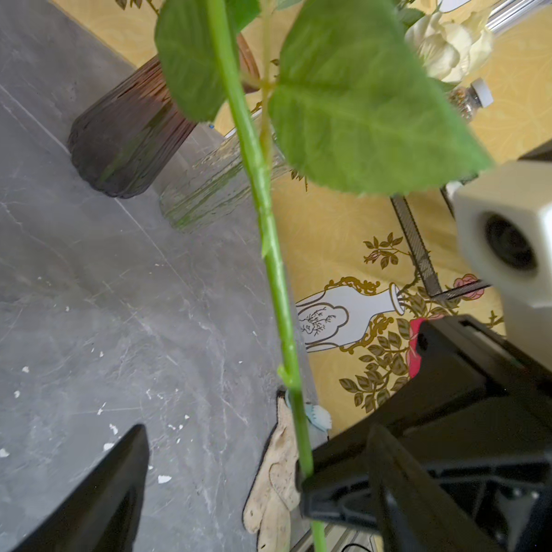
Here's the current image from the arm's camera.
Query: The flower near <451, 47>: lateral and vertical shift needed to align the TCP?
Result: Right: 218 millimetres, up: 138 millimetres.
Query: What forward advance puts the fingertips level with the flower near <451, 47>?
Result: 342 millimetres.
